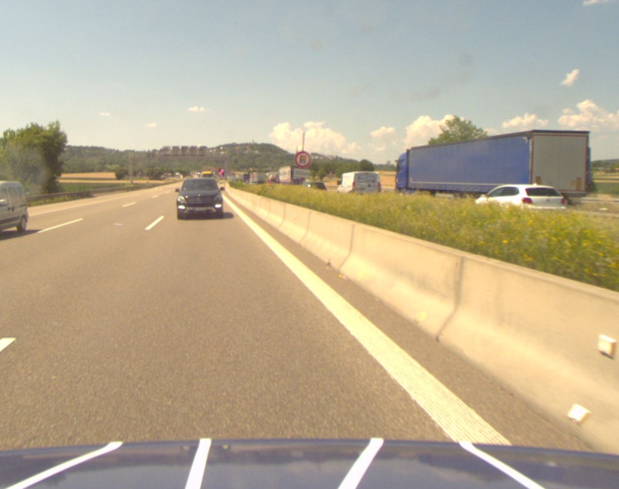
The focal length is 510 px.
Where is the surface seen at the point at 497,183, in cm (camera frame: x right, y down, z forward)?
(893, -317, 2744)

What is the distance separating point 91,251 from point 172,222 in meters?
8.09

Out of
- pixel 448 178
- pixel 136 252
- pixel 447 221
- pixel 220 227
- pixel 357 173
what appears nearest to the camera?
pixel 447 221

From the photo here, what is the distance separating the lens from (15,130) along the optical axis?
191 feet

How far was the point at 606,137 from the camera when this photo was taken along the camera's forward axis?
2383 centimetres

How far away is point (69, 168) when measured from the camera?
56.5m

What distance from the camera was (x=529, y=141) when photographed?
82.0 feet

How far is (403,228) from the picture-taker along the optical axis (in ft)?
26.5

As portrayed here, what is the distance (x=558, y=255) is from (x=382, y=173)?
32.0 m

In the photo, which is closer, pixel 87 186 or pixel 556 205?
pixel 556 205

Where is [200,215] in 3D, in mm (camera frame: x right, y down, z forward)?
(-4492, -1144, 19856)

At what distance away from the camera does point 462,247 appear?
587cm

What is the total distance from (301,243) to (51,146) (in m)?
48.6

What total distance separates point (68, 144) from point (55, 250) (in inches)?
1798

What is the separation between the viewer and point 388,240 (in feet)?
26.3

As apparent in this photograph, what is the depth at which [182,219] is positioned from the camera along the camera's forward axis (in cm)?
2024

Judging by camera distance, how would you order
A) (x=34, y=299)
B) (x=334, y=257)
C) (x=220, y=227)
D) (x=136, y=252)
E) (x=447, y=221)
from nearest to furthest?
(x=34, y=299) < (x=447, y=221) < (x=334, y=257) < (x=136, y=252) < (x=220, y=227)

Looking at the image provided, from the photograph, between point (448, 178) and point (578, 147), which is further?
point (448, 178)

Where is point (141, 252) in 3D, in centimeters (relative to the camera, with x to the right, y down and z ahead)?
(-405, 22, 1166)

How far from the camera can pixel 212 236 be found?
14.8 metres

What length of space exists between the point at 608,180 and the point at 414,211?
18001 mm

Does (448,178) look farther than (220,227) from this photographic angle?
Yes

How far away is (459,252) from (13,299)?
611 cm
